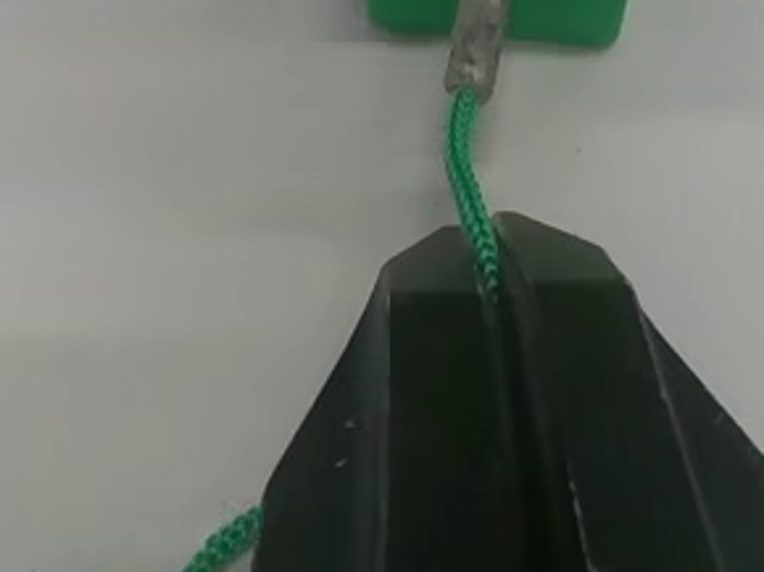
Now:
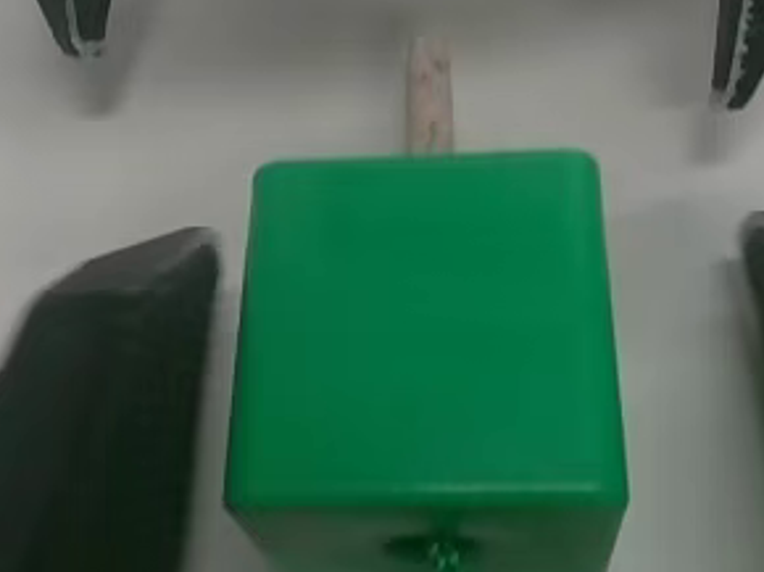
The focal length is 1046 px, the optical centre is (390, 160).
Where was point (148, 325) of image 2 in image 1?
out of view
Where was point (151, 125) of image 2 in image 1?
out of view
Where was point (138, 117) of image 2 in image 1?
out of view
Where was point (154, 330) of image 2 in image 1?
out of view
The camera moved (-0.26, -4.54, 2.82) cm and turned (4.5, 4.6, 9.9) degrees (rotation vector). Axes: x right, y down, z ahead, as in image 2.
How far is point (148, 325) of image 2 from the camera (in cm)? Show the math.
In image 1: out of view, so can't triangulate
Estimated depth ≈ 7.9 cm
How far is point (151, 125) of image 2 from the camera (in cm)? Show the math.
In image 1: out of view, so can't triangulate
Estimated depth ≈ 12.4 cm
